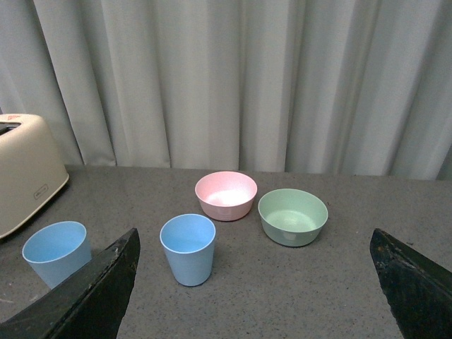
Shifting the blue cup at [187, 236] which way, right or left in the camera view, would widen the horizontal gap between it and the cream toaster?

right

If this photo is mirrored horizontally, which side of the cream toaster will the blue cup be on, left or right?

left

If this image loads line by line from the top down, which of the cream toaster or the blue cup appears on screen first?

the cream toaster

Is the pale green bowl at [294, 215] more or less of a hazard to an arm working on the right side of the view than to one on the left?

more

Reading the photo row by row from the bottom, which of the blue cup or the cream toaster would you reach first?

the blue cup

